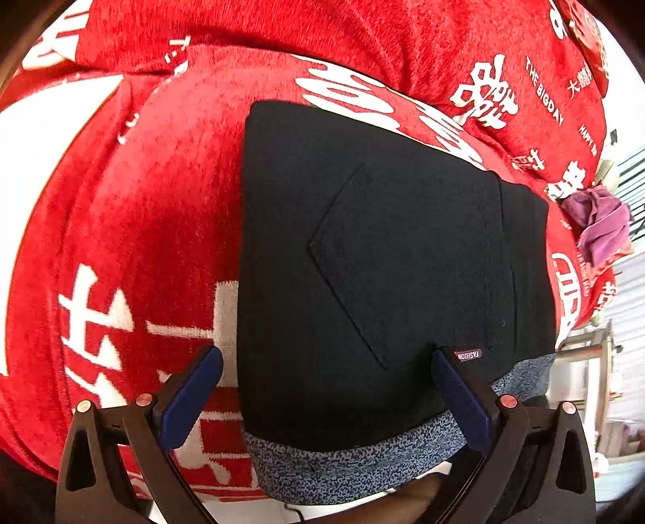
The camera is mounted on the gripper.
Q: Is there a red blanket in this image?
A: yes
